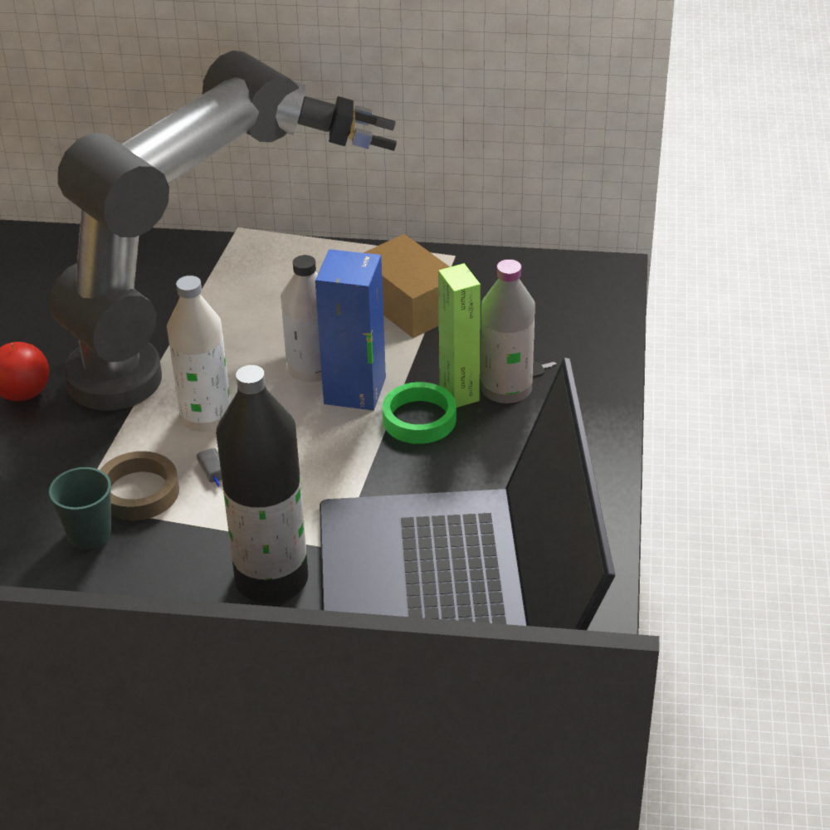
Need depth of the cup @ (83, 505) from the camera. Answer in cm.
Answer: 206 cm
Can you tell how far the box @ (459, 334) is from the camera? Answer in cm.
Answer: 215 cm
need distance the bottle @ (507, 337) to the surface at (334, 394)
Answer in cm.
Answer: 25 cm
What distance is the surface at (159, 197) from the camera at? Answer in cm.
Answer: 210 cm
